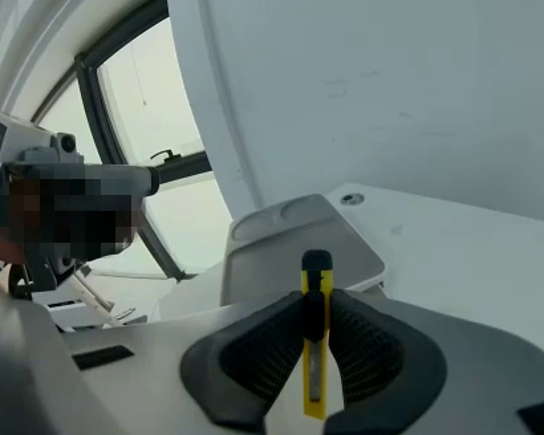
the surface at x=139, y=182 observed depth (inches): 6
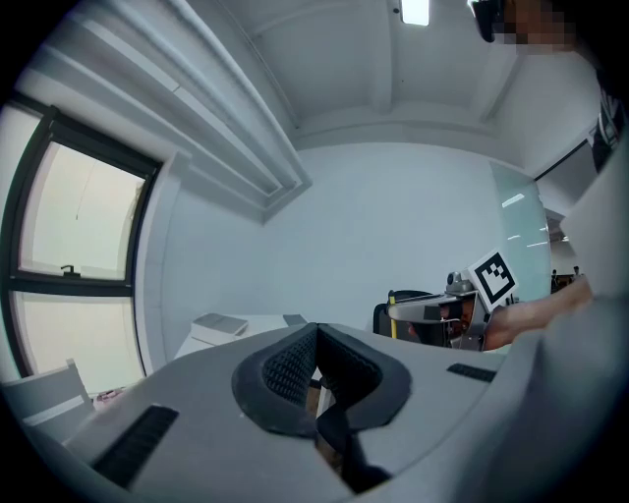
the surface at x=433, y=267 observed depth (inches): 38
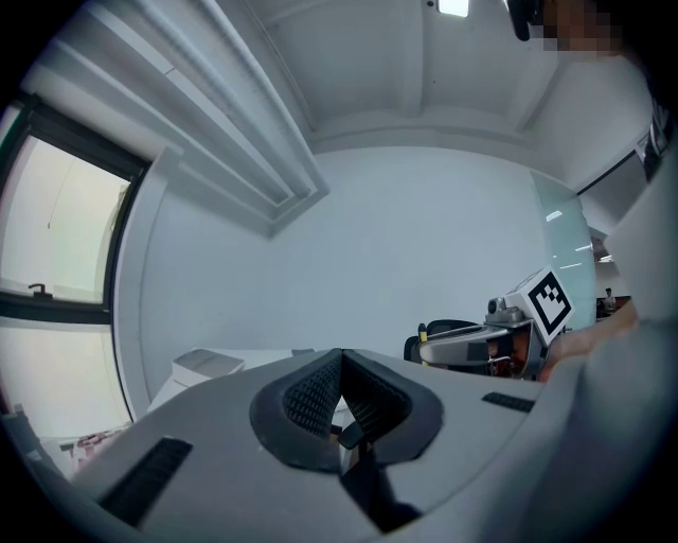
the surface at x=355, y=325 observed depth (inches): 41
